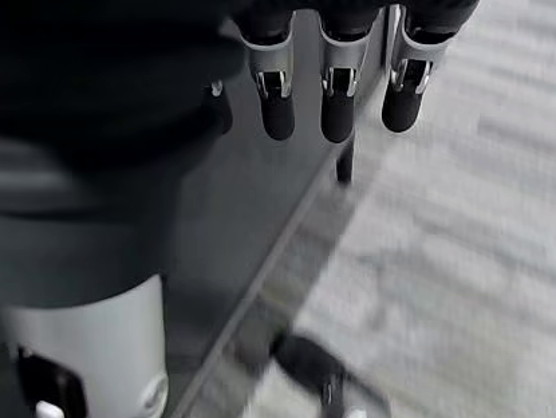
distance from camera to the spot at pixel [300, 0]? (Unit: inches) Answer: 3.5
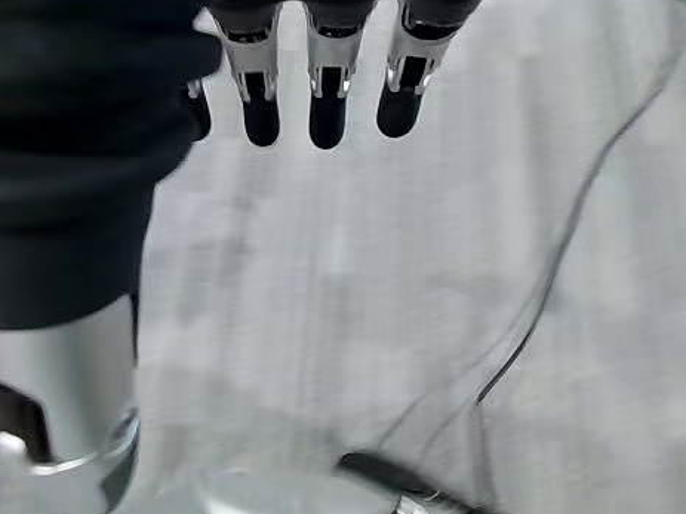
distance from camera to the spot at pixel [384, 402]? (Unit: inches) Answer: 22.6
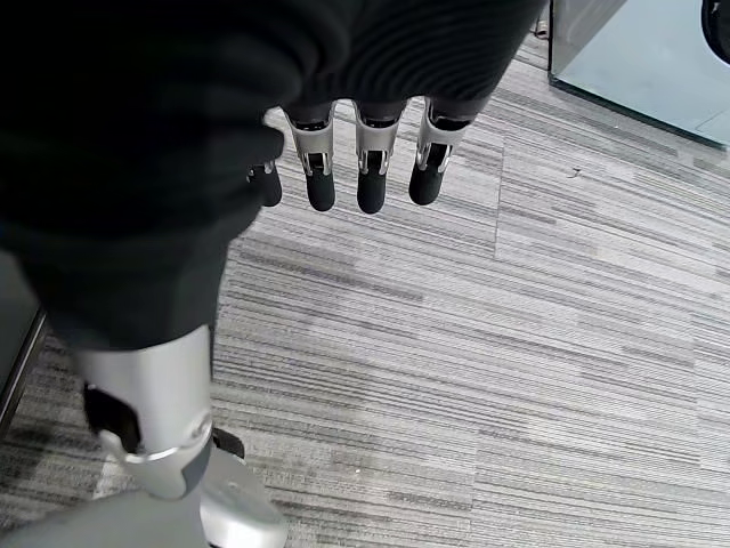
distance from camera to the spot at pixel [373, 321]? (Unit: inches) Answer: 22.8
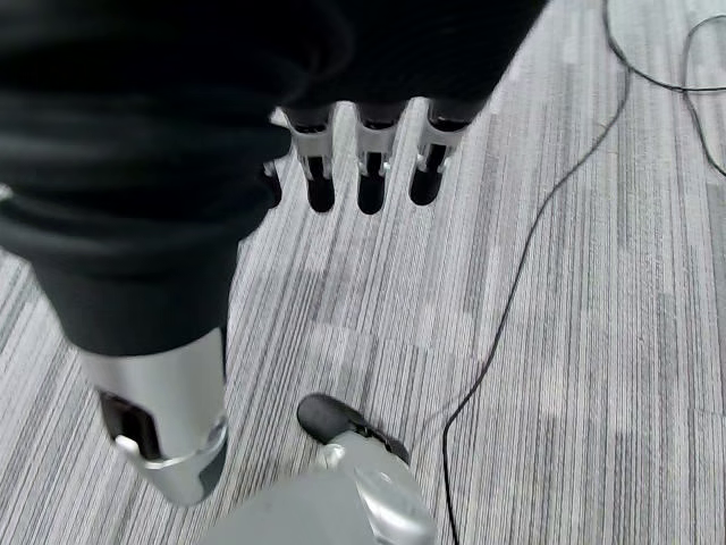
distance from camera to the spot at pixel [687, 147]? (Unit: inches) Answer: 26.8
